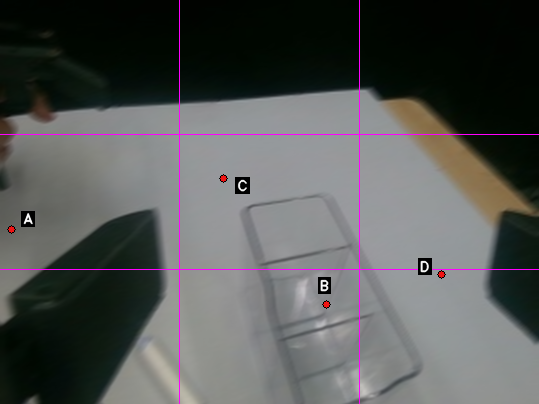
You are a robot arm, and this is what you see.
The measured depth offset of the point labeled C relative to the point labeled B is 13.5 cm.
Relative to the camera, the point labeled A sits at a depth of 33.7 cm.
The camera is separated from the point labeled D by 34.6 cm.
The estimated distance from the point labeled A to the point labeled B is 28.6 cm.
